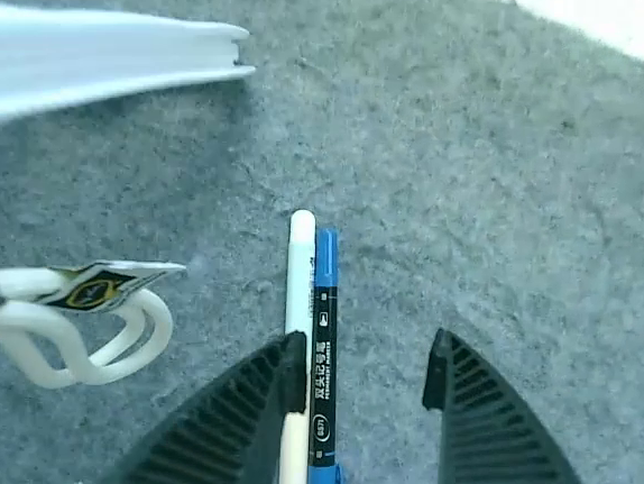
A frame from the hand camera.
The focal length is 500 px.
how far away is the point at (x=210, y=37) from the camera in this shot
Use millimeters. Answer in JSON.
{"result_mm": 235}

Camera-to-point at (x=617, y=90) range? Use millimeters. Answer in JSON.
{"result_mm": 225}

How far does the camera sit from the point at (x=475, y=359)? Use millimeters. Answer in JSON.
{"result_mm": 114}

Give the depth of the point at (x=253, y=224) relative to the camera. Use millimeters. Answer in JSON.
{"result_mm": 235}

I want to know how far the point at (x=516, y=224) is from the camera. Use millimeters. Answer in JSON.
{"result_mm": 222}

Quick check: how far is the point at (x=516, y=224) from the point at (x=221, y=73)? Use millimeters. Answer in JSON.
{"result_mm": 153}

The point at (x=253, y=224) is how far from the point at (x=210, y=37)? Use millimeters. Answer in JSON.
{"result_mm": 87}

